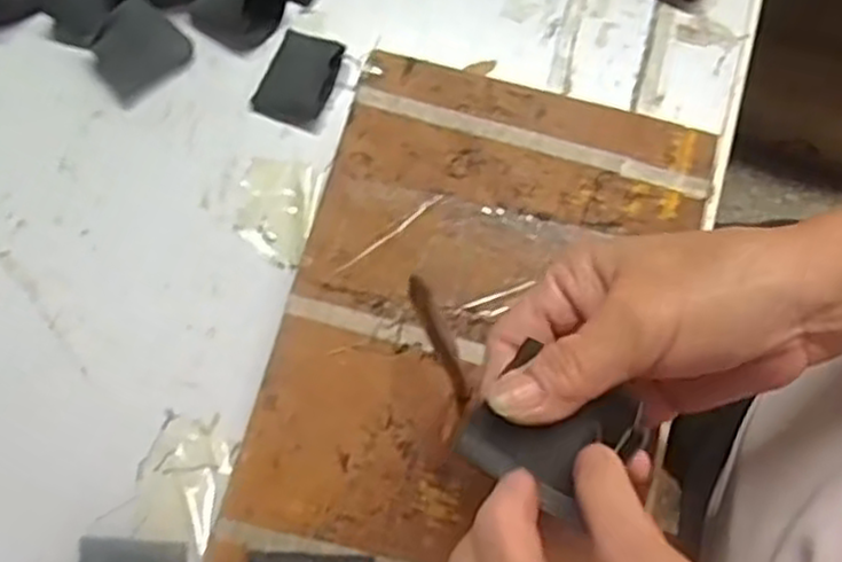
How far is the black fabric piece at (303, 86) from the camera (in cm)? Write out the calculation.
Endpoints: (319, 37), (279, 123)
Actual size: about 4.8 cm
Size in the image = sqrt((319 - 279)^2 + (123 - 37)^2) = 95 px
Focal length: about 830 px
Depth = focal length * actual size / size in the image = 830 * 4.8 / 95 = 41.9 cm
